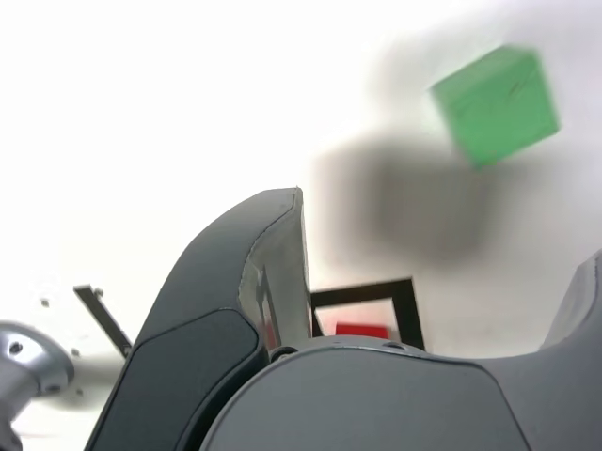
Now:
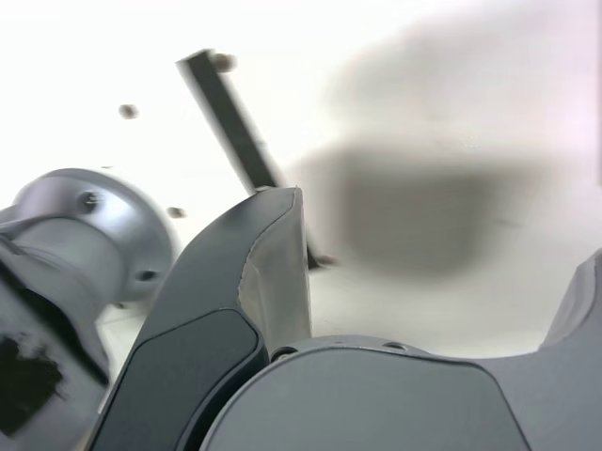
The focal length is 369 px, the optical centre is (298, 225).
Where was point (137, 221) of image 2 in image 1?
[47, 359]
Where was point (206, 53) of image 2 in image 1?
[87, 287]
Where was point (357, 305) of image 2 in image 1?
hidden
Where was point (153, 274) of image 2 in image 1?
[58, 388]
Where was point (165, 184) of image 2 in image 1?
[67, 338]
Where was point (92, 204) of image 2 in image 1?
[18, 350]
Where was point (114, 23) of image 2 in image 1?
[35, 266]
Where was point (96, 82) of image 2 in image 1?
[25, 288]
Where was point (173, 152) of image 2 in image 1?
[71, 325]
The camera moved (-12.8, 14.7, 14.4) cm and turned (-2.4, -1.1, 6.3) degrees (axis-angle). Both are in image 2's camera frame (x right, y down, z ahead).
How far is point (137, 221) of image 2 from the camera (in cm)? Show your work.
In image 1: (47, 359)
Lens distortion: small
With the camera's turn undone = (47, 359) rotated by (2.4, 1.1, -6.3) degrees = (76, 366)
Parallax in y = 366 - 221 = 145 px
Pixels from centre = 366 - 225 = 141 px
Depth = (focal length * move down - pixels from centre * move ahead) / parallax = (369 * 14.7 - 141 * 14.4) / 145 = (5424.3 - 2030.4) / 145 = 3393.9 / 145 = 23.4 cm
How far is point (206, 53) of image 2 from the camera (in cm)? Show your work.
In image 1: (87, 287)
Lens distortion: small
With the camera's turn undone = (87, 287) rotated by (2.4, 1.1, -6.3) degrees = (105, 293)
Parallax in y = 293 - 53 = 240 px
Pixels from centre = 293 - 225 = 68 px
Depth = (focal length * move down - pixels from centre * move ahead) / parallax = (369 * 14.7 - 68 * 14.4) / 240 = (5424.3 - 979.2) / 240 = 4445.1 / 240 = 18.5 cm
